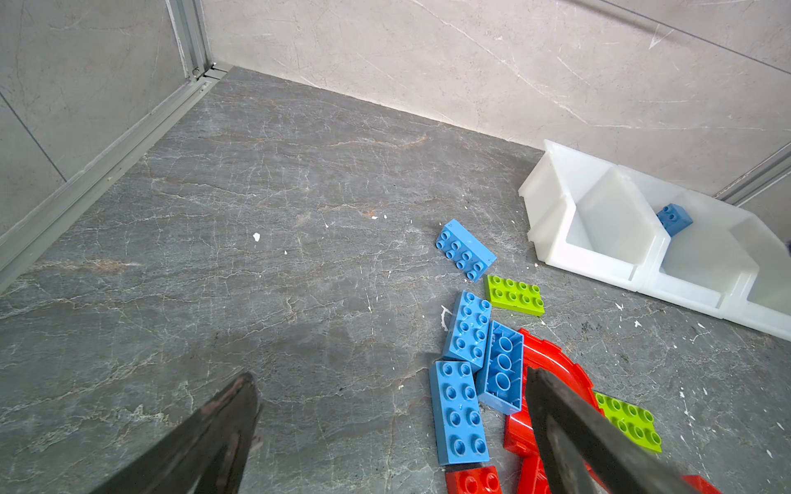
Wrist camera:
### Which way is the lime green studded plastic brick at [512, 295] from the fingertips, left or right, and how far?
From here, 132 mm to the right.

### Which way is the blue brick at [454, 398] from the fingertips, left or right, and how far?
From here, 48 mm to the right.

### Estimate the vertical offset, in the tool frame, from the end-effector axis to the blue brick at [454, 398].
Move the gripper 115 mm down.

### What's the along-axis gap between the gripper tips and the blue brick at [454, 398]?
Looks like 77 mm.

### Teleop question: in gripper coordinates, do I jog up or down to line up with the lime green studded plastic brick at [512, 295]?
It's down.

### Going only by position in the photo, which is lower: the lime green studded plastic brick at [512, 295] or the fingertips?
In the photo, the fingertips appear lower than the lime green studded plastic brick at [512, 295].

